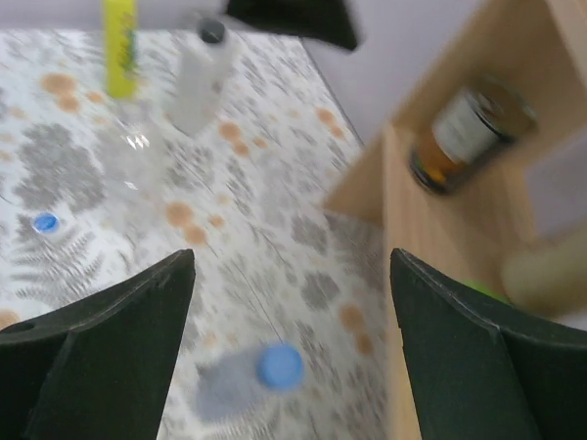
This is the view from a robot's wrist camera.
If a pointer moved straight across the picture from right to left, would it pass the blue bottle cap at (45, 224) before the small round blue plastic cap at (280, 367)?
No.
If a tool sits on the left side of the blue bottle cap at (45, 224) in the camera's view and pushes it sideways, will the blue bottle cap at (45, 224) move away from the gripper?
No.
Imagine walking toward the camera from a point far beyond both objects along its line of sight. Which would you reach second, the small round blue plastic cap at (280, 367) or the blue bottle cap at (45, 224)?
The small round blue plastic cap.
